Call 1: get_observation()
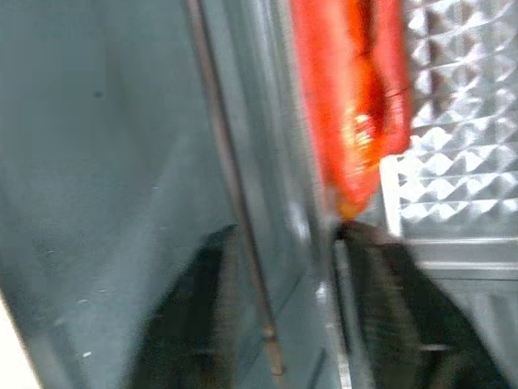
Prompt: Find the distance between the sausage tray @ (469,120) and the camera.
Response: 192 millimetres

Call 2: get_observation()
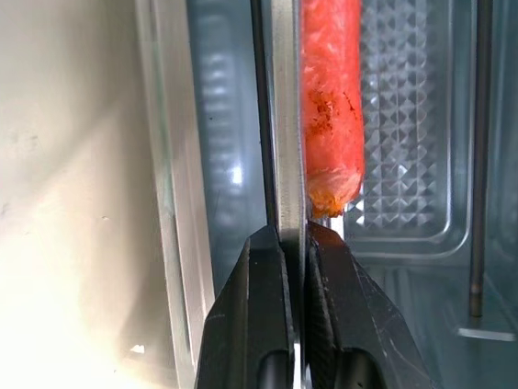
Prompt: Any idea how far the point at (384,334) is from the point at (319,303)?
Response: 12 millimetres

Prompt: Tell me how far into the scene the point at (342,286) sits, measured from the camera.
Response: 65 millimetres

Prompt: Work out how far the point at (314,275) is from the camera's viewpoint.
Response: 68 millimetres

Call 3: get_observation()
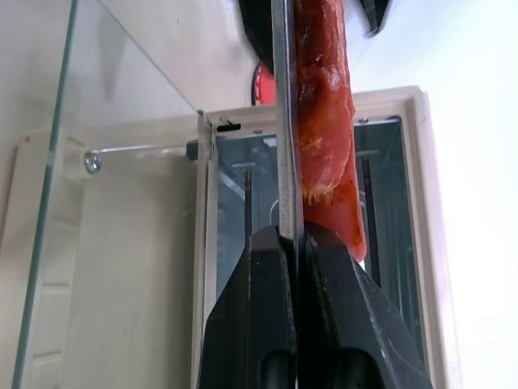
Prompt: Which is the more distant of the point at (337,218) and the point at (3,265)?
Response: the point at (3,265)

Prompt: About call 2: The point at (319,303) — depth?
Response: 64 millimetres

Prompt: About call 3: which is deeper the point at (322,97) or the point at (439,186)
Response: the point at (439,186)

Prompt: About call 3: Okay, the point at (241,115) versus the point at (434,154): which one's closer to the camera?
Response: the point at (434,154)

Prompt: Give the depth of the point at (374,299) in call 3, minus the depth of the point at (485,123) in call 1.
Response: -125 millimetres

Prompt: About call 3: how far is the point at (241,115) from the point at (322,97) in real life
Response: 188 millimetres

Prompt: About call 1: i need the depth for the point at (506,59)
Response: 176 millimetres

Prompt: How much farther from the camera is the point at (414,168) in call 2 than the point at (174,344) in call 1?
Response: 211 millimetres

